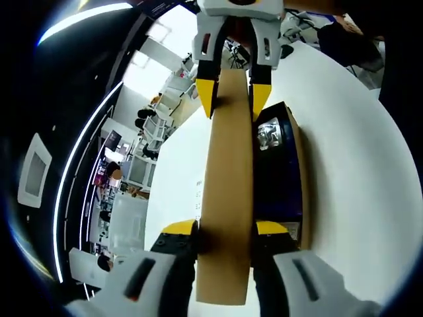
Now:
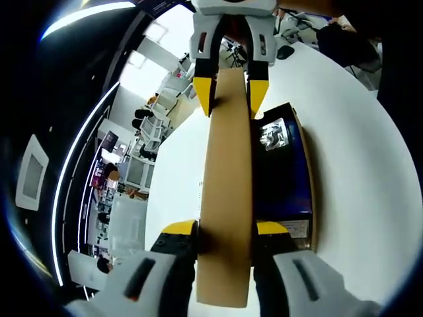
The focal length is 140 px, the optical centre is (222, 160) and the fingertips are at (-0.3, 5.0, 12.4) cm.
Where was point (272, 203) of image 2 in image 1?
[264, 203]
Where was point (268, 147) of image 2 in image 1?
[262, 147]
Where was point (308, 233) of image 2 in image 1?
[299, 236]
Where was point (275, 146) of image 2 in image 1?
[269, 146]
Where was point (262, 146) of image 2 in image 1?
[257, 146]
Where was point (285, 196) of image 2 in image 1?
[277, 196]
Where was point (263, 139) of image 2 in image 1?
[258, 139]
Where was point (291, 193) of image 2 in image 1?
[284, 194]
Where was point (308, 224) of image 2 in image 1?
[299, 226]
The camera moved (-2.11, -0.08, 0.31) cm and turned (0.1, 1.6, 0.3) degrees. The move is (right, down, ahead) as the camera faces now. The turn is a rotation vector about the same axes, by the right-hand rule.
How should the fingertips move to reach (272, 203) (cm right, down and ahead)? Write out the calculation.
Match in image 1: (264, 203)
Lens distortion: too large to triangulate
Estimated depth: about 22.6 cm
Right of the camera: about 8.9 cm
Down from the camera: about 7.6 cm
From the fingertips = (right, down, depth) - fingertips = (8.9, 7.6, 22.6) - (-0.3, 5.0, 12.4) = (9.2, 2.6, 10.2) cm
Between the fingers? no
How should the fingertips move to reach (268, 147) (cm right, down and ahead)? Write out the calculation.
Match in image 1: (262, 147)
Lens distortion: too large to triangulate
Estimated depth: about 27.3 cm
Right of the camera: about 9.5 cm
Down from the camera: about -2.5 cm
From the fingertips = (right, down, depth) - fingertips = (9.5, -2.5, 27.3) - (-0.3, 5.0, 12.4) = (9.8, -7.5, 14.9) cm
Between the fingers? no
